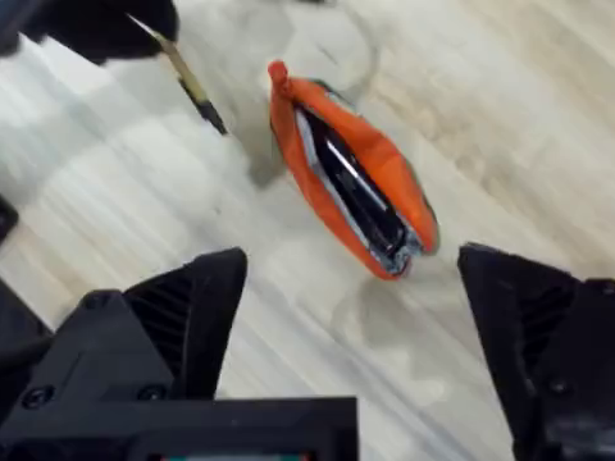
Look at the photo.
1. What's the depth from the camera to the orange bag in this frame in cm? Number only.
46.0
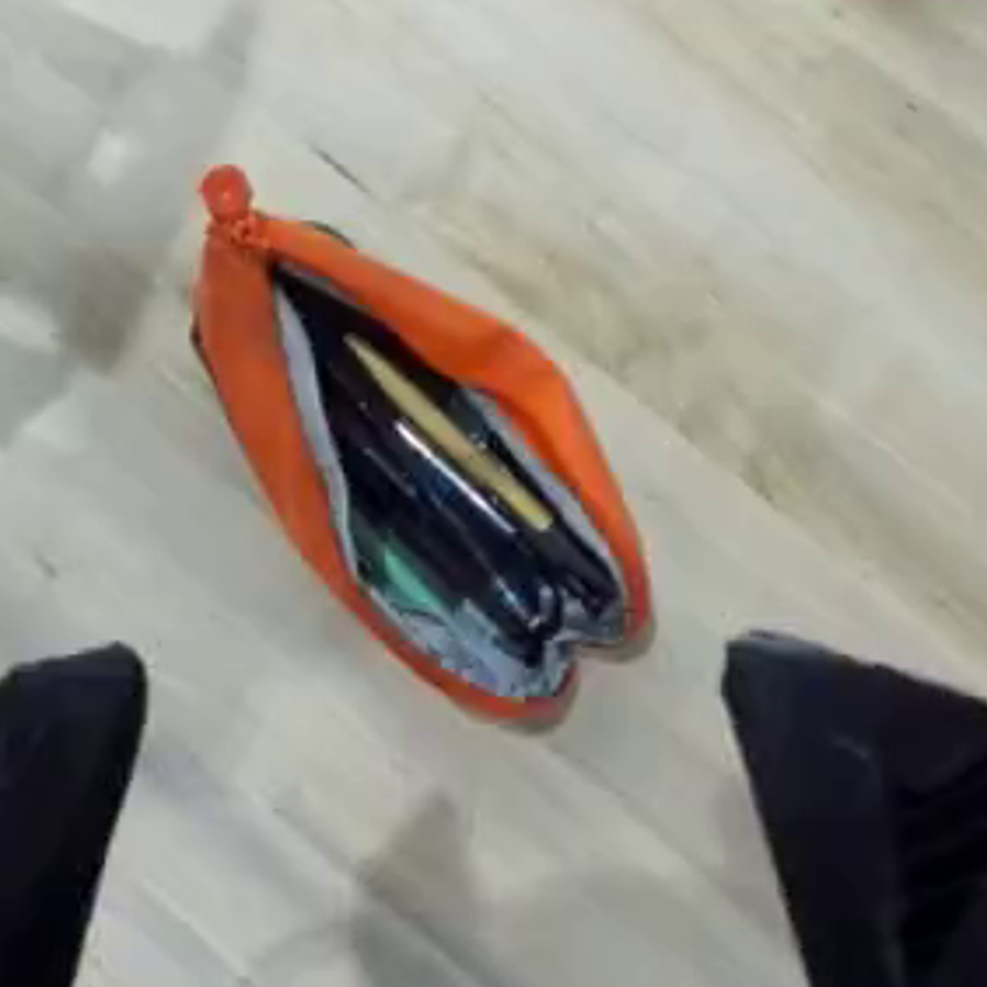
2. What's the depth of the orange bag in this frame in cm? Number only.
49.0
